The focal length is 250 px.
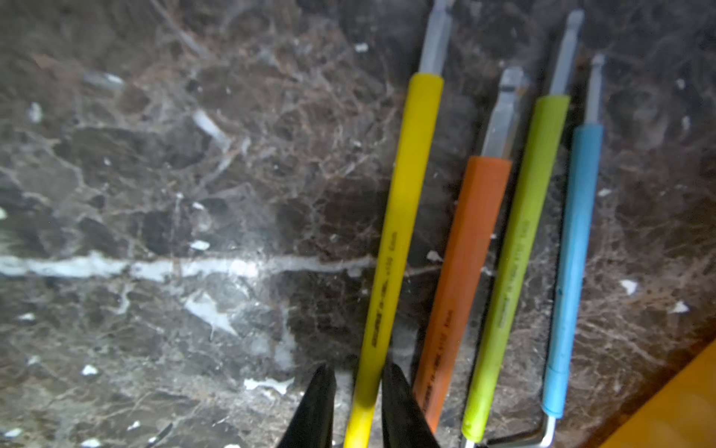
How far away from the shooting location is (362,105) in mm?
70

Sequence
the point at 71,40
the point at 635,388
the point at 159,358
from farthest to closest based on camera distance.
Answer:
1. the point at 635,388
2. the point at 159,358
3. the point at 71,40

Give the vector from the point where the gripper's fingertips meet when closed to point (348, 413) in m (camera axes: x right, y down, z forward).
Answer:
(-0.003, 0.018, 0.005)

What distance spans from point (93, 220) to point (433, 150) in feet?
0.339

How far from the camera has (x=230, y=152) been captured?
0.236 feet

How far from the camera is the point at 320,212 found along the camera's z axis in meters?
0.077

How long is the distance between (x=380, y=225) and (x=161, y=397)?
0.334 ft

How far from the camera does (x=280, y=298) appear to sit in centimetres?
8.5

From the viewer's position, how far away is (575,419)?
0.367ft

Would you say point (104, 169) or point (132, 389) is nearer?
point (104, 169)

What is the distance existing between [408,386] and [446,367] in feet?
0.053

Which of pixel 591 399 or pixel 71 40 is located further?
pixel 591 399

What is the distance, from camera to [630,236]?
0.285 ft

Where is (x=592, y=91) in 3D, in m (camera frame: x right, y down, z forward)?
(0.068, -0.036, 0.072)

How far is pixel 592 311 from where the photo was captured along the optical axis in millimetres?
95

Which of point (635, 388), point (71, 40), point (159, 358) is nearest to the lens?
point (71, 40)

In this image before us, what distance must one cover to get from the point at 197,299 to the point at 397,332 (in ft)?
0.228

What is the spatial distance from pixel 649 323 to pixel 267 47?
163mm

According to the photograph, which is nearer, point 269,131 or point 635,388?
point 269,131

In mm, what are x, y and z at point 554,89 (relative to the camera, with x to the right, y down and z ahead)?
(56, -36, 70)

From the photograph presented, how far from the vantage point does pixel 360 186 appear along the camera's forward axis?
0.076 meters

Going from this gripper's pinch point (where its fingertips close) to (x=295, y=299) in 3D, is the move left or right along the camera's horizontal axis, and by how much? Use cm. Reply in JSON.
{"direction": "left", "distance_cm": 2.1}

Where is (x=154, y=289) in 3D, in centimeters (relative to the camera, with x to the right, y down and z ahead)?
(-6.5, 1.9, 8.2)

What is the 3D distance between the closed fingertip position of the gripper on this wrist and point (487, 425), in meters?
0.065

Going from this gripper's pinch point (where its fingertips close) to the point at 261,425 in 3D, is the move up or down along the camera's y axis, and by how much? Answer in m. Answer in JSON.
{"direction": "down", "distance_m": 0.023}

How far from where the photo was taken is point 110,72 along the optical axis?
0.065 metres

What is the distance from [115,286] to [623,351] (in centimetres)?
19.1
